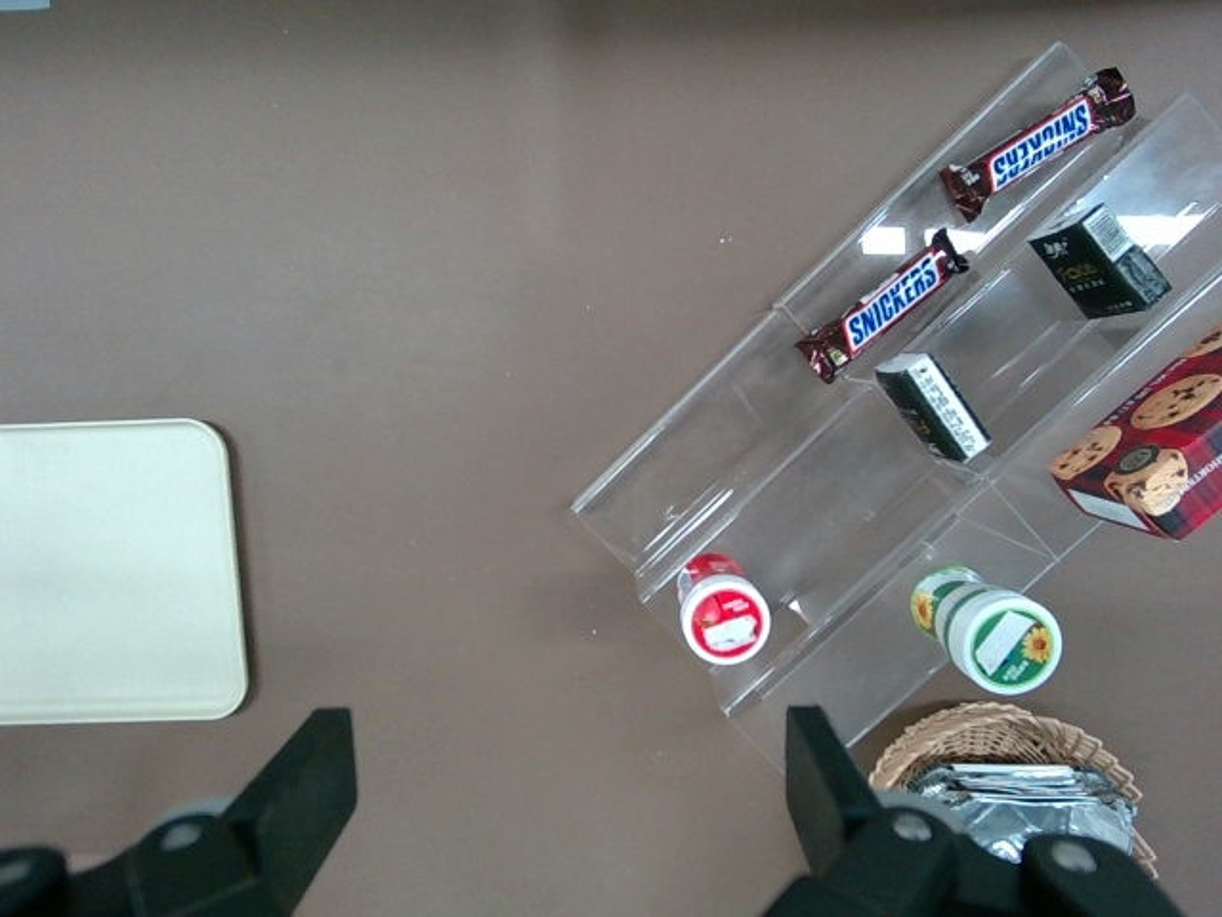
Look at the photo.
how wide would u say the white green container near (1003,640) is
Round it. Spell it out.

Five centimetres

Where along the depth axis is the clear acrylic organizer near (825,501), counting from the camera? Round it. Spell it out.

Sixty-two centimetres

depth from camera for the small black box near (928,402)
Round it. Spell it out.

Forty-five centimetres

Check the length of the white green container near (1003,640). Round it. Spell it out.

Eight centimetres

